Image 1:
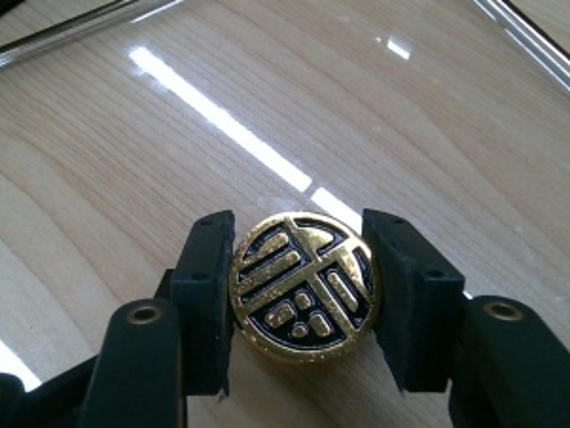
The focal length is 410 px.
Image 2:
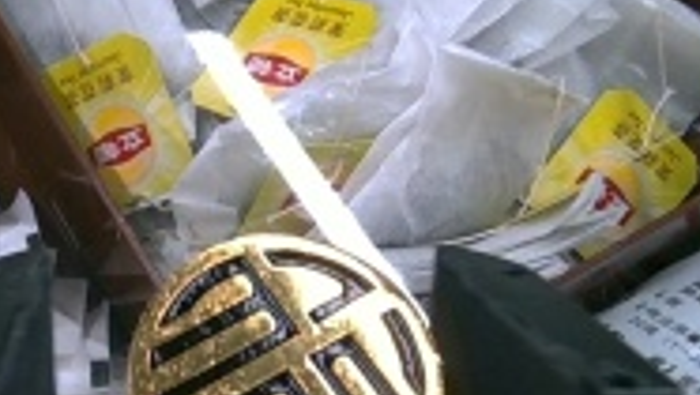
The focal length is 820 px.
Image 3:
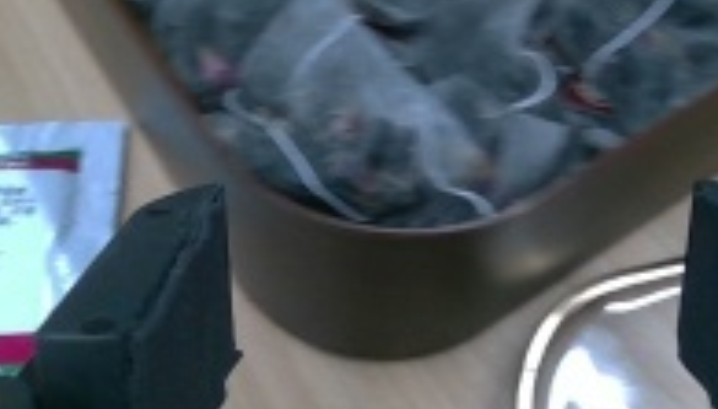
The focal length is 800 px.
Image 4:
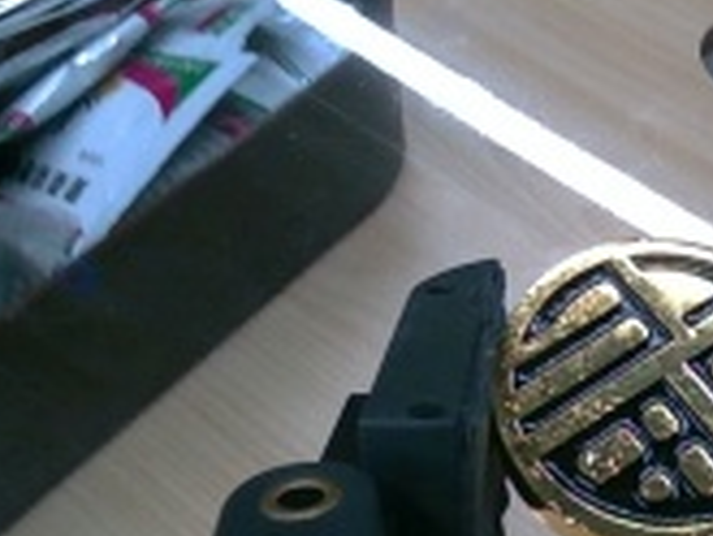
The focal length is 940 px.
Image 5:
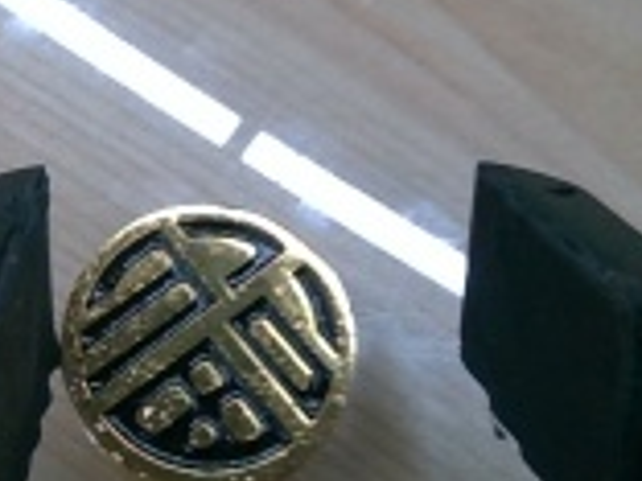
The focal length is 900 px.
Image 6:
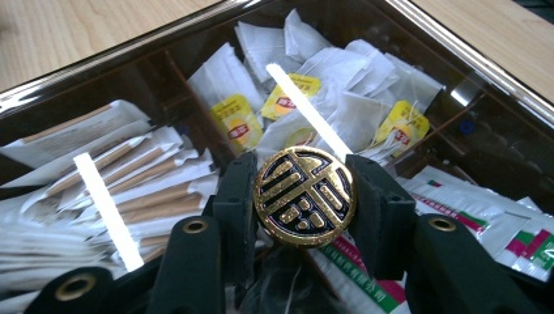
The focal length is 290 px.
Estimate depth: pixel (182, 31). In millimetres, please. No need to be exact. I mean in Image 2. Close to 161 mm.
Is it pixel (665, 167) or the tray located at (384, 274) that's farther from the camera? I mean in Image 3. Pixel (665, 167), by depth.
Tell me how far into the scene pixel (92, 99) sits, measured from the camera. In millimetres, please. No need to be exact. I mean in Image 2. 156 mm.
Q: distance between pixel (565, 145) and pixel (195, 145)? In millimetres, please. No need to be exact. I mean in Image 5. Best guess: 60 mm.
